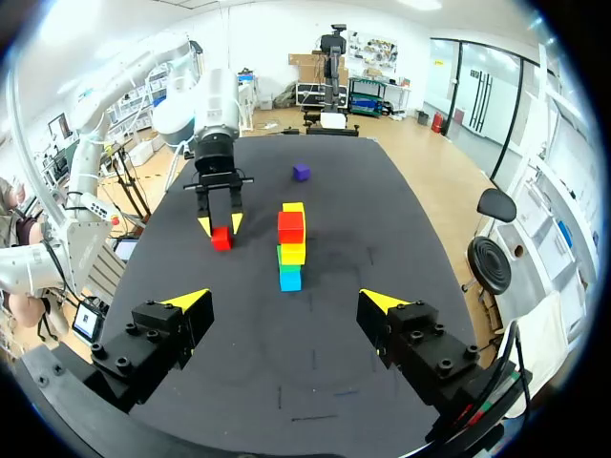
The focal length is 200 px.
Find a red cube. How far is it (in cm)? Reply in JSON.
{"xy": [289, 219], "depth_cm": 24.3}
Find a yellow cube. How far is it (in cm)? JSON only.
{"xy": [291, 252], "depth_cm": 25.4}
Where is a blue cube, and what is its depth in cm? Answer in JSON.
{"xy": [289, 279], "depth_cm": 28.9}
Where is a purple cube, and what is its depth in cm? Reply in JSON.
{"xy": [300, 171], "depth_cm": 48.3}
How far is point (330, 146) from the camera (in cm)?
64.0
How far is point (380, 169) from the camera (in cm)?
54.7
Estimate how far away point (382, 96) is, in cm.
333.4
